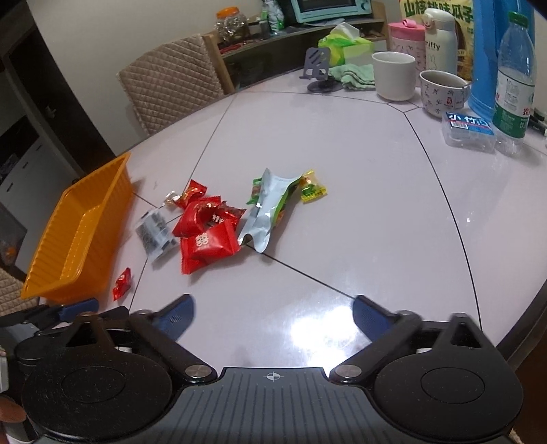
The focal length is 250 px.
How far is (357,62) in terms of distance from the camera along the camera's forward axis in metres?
0.498

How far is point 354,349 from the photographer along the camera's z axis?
194mm

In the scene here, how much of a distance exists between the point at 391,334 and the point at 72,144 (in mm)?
3477

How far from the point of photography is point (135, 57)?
37.19 inches

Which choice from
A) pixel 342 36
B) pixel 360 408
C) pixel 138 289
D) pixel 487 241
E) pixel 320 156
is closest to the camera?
pixel 360 408

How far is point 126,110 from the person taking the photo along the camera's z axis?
1151 mm

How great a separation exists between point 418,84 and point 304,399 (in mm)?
582

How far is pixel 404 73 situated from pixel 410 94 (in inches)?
1.85

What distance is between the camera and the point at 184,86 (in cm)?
100.2

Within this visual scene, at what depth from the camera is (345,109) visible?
16.44 inches

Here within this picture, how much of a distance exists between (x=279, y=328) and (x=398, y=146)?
29.5 cm

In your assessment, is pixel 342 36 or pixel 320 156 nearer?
pixel 320 156

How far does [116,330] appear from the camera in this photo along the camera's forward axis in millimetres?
74

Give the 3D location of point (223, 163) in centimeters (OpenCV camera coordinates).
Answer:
(-8.2, -12.0, 40.3)

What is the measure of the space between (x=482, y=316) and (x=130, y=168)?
67.2 cm

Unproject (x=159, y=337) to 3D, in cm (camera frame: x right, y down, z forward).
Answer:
(-3.7, 3.3, 7.2)

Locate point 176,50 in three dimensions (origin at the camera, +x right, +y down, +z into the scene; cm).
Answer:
(-44.4, -85.1, 87.3)

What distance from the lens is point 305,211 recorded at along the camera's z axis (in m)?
0.297

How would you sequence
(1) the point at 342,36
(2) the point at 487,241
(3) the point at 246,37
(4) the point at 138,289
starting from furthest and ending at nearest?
(3) the point at 246,37, (1) the point at 342,36, (4) the point at 138,289, (2) the point at 487,241

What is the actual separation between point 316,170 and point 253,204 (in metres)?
0.097

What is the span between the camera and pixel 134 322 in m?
0.078

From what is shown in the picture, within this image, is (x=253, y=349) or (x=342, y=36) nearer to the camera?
(x=253, y=349)

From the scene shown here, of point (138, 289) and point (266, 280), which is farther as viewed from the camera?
point (138, 289)
